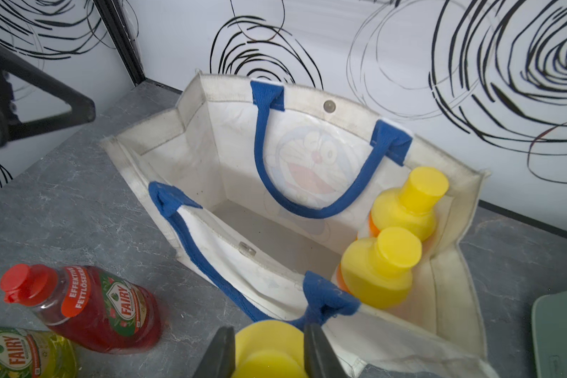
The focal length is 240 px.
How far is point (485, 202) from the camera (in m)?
0.473
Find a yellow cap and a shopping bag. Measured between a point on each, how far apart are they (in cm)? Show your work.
Yellow cap: at (425, 188), depth ≈ 18.1 cm
Shopping bag: at (257, 172), depth ≈ 36.8 cm
Gap across the image ≈ 14.0 cm
Depth gap = 36.8 - 18.1 = 18.7 cm
Distance = √(gap across the image² + depth gap²) = √(14.0² + 18.7²) = 23.4 cm
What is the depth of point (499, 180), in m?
0.439
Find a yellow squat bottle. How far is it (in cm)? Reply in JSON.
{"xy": [401, 207], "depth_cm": 20.3}
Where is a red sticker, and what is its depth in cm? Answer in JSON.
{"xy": [77, 297], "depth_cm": 22.0}
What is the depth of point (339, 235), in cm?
36.0
